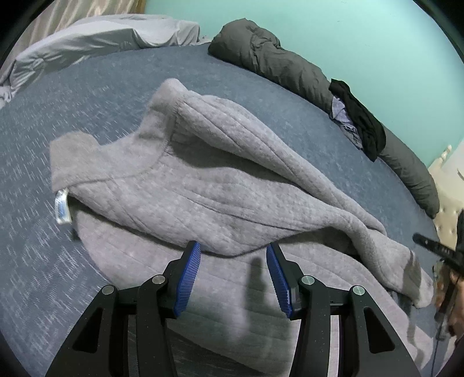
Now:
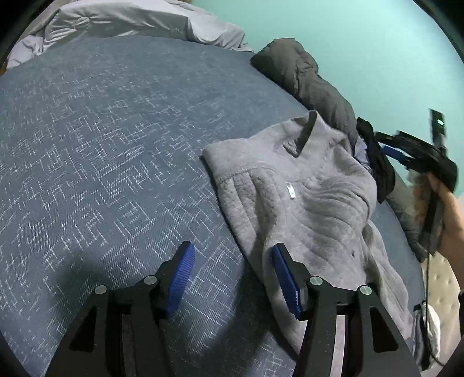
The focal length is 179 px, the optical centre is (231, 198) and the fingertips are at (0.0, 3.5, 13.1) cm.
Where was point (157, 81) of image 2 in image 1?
[95, 94]
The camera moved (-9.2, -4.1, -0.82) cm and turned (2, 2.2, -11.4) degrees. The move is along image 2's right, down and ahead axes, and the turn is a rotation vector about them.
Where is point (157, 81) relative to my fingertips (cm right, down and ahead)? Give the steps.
In image 1: (95, 94)
Lens distortion: too large to triangulate
Depth by eye ≈ 20.5 cm
Right of the camera ≈ -10.9 cm
Down from the camera ≈ -17.2 cm
Offset = (right, down, depth) - fingertips = (-10.9, -17.2, 20.5) - (0.0, 3.5, 13.1) = (-10.9, -20.7, 7.4) cm
Is that point where the fingertips would close? no
